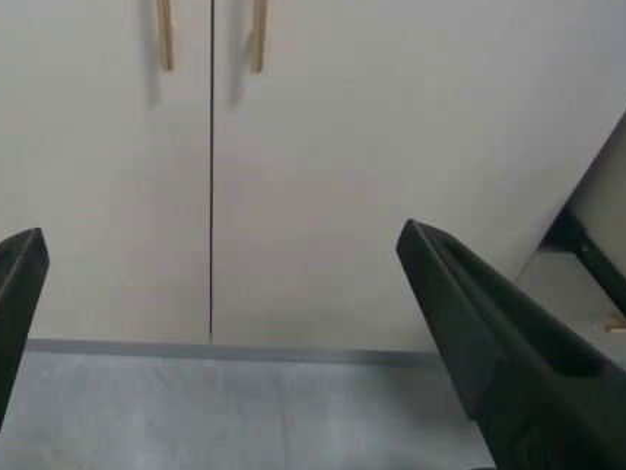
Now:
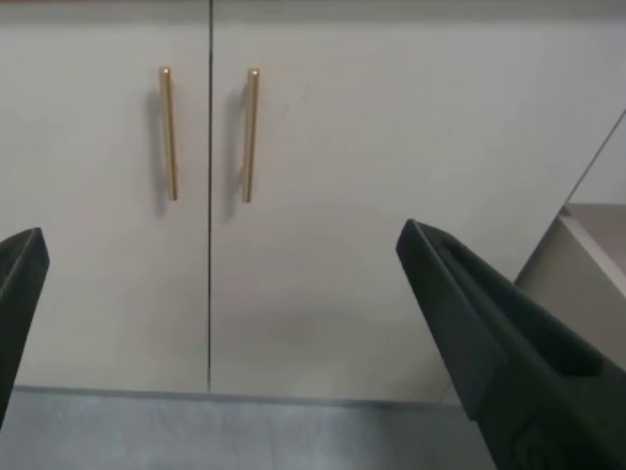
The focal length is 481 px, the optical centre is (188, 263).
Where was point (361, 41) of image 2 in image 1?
out of view
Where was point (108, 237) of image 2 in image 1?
[92, 135]
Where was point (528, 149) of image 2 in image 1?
out of view
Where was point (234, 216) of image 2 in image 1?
[240, 101]
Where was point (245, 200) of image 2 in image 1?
[255, 72]
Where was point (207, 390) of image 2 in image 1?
[209, 342]
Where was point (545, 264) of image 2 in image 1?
[612, 165]
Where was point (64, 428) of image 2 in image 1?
[50, 388]
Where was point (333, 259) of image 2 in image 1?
[357, 162]
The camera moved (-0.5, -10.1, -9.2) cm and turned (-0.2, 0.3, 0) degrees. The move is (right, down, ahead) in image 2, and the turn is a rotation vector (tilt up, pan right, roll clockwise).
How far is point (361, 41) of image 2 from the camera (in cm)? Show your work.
In image 1: out of view, so can't triangulate
Depth by eye ≈ 40.5 cm
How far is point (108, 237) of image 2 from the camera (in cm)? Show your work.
In image 1: (92, 135)
Lens distortion: small
With the camera's turn undone = (92, 135) rotated by (0.2, -0.3, 0) degrees = (89, 133)
Disparity in y = 133 - 237 = -104 px
Pixels from centre = 133 - 263 = -130 px
Depth = (focal length · move down - pixels from centre · move ahead) / disparity = (481 · (-10.1) - (-130) · (-9.2)) / (-104) = (-4858.1 - 1196) / (-104) = -6054.1 / (-104) = 58.2 cm
